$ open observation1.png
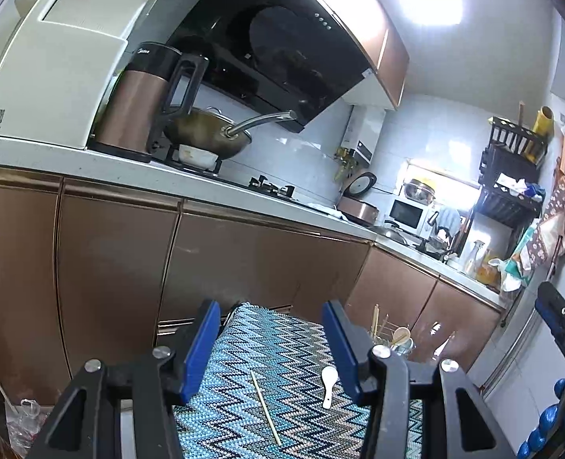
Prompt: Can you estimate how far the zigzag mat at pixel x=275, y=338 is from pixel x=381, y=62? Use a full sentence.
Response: The zigzag mat at pixel x=275, y=338 lies at a distance from pixel x=381, y=62 of about 146.5 centimeters.

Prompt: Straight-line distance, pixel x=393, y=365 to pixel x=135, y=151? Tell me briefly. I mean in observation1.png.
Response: Pixel x=393, y=365 and pixel x=135, y=151 sit about 52.3 centimeters from each other.

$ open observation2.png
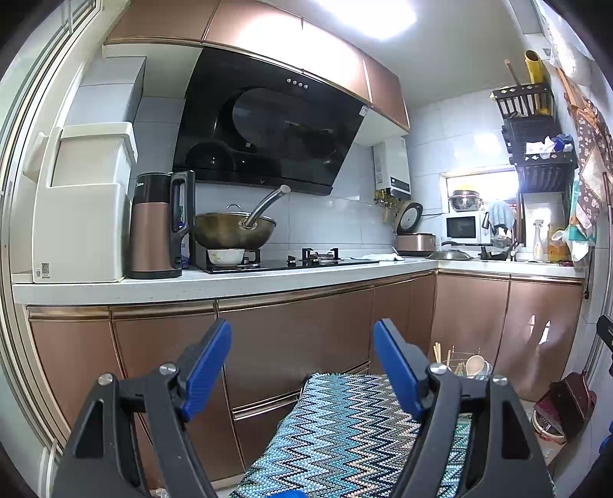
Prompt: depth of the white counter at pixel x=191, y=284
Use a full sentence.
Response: The depth at the white counter at pixel x=191, y=284 is 48.1 centimeters.

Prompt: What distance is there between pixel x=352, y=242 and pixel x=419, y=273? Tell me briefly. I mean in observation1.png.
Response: As the crow flies, pixel x=352, y=242 to pixel x=419, y=273 is 44.7 centimeters.

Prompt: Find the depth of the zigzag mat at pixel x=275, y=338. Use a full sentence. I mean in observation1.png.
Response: The distance from the camera to the zigzag mat at pixel x=275, y=338 is 62.6 centimeters.

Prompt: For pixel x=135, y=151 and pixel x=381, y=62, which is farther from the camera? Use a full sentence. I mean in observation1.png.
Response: Depth comparison of pixel x=135, y=151 and pixel x=381, y=62: the farther is pixel x=381, y=62.

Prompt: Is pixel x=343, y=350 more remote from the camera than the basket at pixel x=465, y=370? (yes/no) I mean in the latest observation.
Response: yes

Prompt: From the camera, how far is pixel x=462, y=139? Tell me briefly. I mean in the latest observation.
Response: The range from the camera to pixel x=462, y=139 is 140.1 centimeters.

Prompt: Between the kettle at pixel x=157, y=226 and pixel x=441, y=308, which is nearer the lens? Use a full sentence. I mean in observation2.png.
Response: Looking at pixel x=441, y=308 and the kettle at pixel x=157, y=226, the camera sits closer to the kettle at pixel x=157, y=226.

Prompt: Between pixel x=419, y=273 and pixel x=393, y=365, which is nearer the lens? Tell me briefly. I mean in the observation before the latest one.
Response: Depth-wise, of pixel x=393, y=365 and pixel x=419, y=273, the nearer is pixel x=393, y=365.

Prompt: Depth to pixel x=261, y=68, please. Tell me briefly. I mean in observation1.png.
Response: The distance from the camera to pixel x=261, y=68 is 84.6 centimeters.

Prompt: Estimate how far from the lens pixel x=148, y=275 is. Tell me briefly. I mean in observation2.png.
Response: The range from the camera to pixel x=148, y=275 is 46.1 centimeters.

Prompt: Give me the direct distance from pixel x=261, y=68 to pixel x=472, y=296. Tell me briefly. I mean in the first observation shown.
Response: The Euclidean distance from pixel x=261, y=68 to pixel x=472, y=296 measures 148.0 centimeters.

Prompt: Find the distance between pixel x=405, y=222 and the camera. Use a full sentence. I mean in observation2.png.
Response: By my estimate, pixel x=405, y=222 is 172.0 centimeters from the camera.

